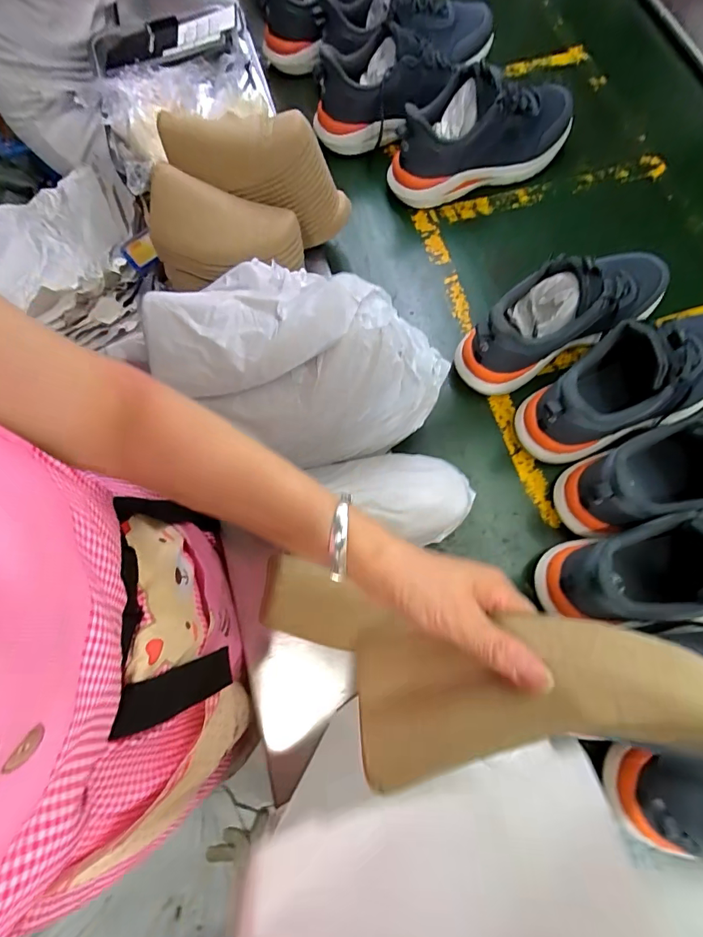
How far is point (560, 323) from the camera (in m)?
0.55
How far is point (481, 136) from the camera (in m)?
0.65
